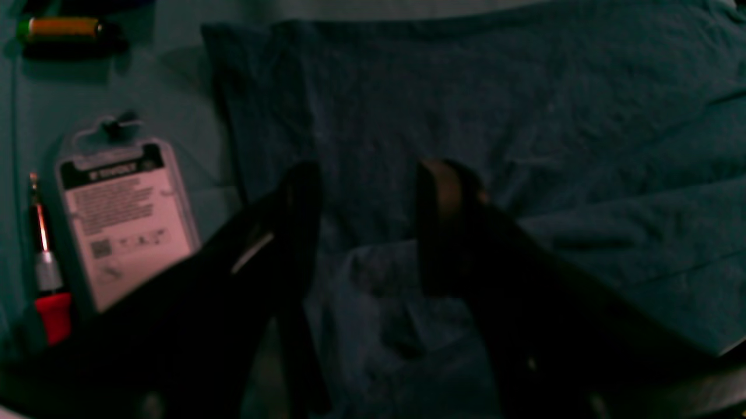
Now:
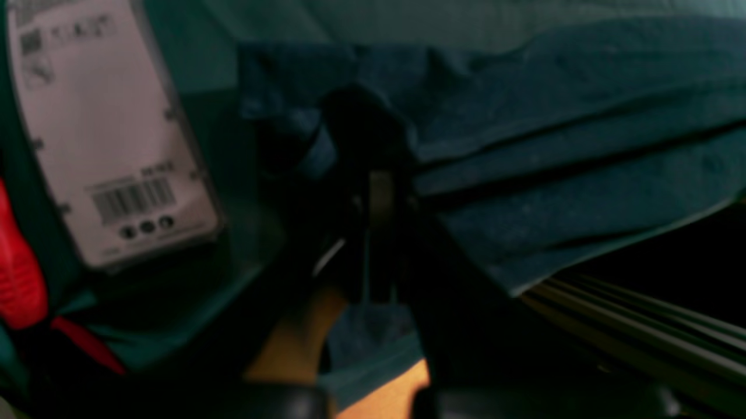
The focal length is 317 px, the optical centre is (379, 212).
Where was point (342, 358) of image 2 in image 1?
out of view
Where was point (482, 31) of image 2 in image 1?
hidden
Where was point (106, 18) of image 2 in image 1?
[163, 231]
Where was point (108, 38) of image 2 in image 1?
[161, 243]
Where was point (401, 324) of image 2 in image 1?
out of view
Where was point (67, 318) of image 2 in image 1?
out of view
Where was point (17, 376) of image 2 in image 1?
out of view
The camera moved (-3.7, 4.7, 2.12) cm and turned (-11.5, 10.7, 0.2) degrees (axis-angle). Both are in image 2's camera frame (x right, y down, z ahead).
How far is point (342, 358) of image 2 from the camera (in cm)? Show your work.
Match in image 1: out of view, so can't triangulate
Estimated depth ≈ 16.8 cm
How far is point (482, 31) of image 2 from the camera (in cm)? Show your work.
Match in image 1: hidden, so can't triangulate
Estimated depth ≈ 17.0 cm
